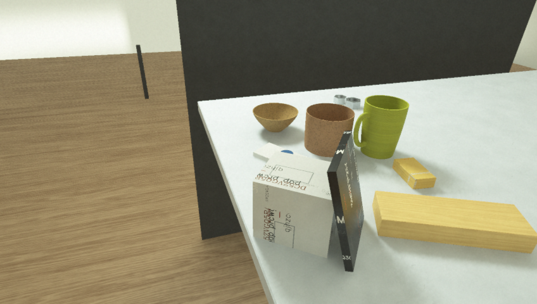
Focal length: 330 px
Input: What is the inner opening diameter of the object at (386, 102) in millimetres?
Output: 77 mm
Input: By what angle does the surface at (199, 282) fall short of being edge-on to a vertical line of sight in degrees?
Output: 90 deg
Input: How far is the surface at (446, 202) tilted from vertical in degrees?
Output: 90 deg
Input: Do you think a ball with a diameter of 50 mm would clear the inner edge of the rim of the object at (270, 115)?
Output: yes
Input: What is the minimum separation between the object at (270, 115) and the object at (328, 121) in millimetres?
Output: 35 mm
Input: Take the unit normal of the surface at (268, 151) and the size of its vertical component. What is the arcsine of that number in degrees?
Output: 90 deg
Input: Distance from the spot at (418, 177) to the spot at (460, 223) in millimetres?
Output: 129 mm
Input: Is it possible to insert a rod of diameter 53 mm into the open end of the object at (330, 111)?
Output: yes
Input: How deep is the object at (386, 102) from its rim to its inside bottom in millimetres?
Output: 103 mm
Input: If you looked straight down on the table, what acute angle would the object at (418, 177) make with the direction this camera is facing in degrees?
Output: 11 deg
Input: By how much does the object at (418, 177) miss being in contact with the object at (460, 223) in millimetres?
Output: 58 mm
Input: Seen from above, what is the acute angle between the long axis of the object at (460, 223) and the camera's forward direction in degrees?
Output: 82 deg
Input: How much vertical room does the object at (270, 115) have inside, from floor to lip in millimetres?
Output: 42 mm
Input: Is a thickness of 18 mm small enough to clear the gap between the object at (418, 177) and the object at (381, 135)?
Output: yes
